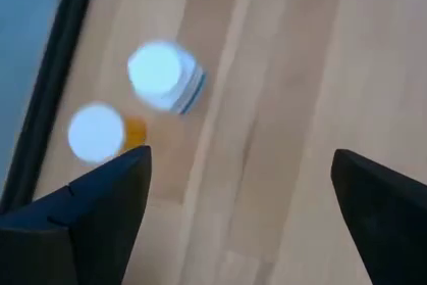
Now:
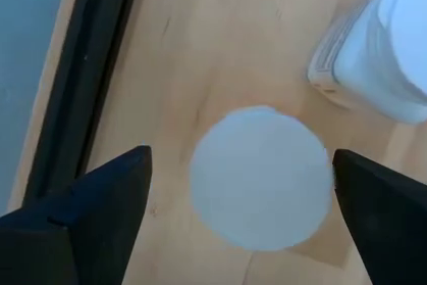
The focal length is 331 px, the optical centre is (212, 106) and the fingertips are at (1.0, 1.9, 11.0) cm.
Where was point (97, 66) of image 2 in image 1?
[51, 93]
